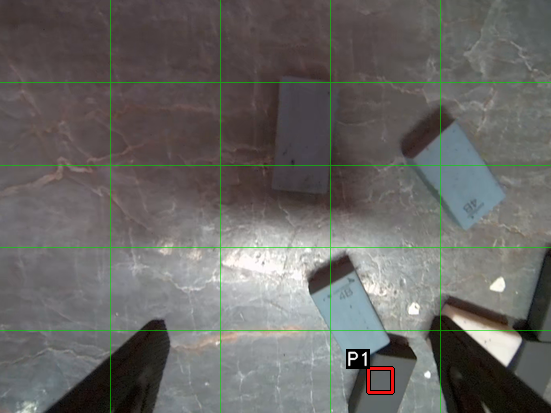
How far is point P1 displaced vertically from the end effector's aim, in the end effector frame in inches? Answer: down 2.6
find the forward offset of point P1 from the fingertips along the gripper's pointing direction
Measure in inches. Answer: 0.8
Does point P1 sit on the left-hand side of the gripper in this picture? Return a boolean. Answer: False
